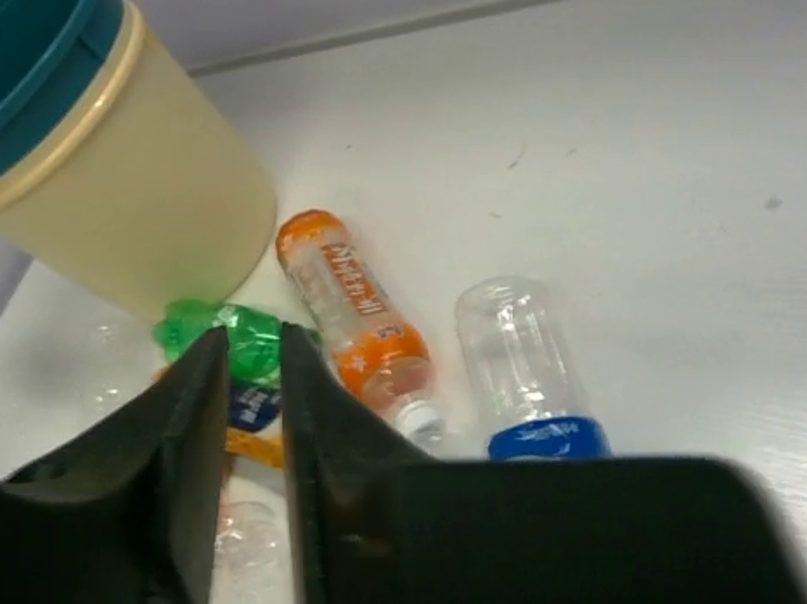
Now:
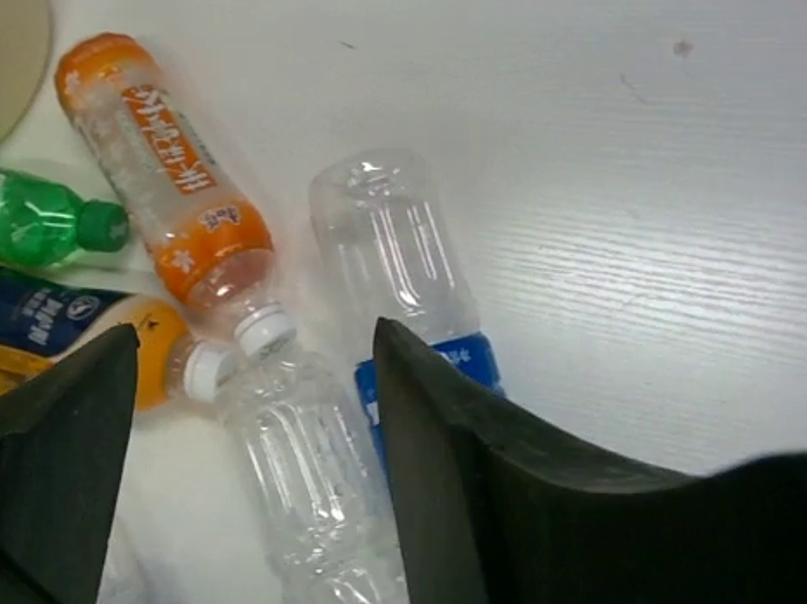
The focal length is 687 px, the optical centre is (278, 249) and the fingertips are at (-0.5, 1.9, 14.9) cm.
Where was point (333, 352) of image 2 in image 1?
[472, 438]
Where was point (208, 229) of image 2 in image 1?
[379, 340]
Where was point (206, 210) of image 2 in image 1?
[378, 326]
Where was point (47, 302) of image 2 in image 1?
[257, 393]
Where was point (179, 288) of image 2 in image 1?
[355, 383]
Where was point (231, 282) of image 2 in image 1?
[395, 381]
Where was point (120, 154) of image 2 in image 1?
[317, 289]
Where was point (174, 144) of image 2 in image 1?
[357, 282]
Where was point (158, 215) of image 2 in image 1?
[342, 331]
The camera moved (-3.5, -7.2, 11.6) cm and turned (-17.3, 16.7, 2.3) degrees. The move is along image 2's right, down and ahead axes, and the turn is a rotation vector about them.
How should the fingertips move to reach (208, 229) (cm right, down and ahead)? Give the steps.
Same point in image 1: (379, 340)
Lens distortion: small
Without the rotation = (379, 340) rotated by (17.3, -16.7, -2.3) degrees = (175, 129)
Parallax in y = 129 - 229 = -100 px
Pixels from centre = 129 - 249 = -120 px
Depth = (focal length × move down - pixels from centre × move ahead) / parallax = (687 × (-7.2) - (-120) × 11.6) / (-100) = (-4946.4 - (-1392)) / (-100) = -3554.4 / (-100) = 35.5 cm
Right of the camera = (x - centre x) × depth / focal length = (208 - 278) × 35.5 / 687 = -3.6 cm
Down from the camera = (y - centre y) × depth / focal length = (229 - 249) × 35.5 / 687 = -1.0 cm
Offset = (right, down, depth) - fingertips = (-3.6, -1.0, 35.5) - (-0.5, 1.9, 14.9) = (-3.1, -2.9, 20.6) cm
If I closed now, would that point be between the fingertips? no
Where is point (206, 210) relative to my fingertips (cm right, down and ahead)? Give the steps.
Same point in image 1: (378, 326)
Lens distortion: small
Without the rotation = (378, 326) rotated by (17.3, -16.7, -2.3) degrees = (174, 115)
Parallax in y = 115 - 210 = -95 px
Pixels from centre = 115 - 249 = -134 px
Depth = (focal length × move down - pixels from centre × move ahead) / parallax = (687 × (-7.2) - (-134) × 11.6) / (-95) = (-4946.4 - (-1554.4)) / (-95) = -3392 / (-95) = 35.7 cm
Right of the camera = (x - centre x) × depth / focal length = (206 - 278) × 35.7 / 687 = -3.7 cm
Down from the camera = (y - centre y) × depth / focal length = (210 - 249) × 35.7 / 687 = -2.0 cm
Offset = (right, down, depth) - fingertips = (-3.7, -2.0, 35.7) - (-0.5, 1.9, 14.9) = (-3.2, -3.9, 20.8) cm
If I closed now, would that point be between the fingertips? no
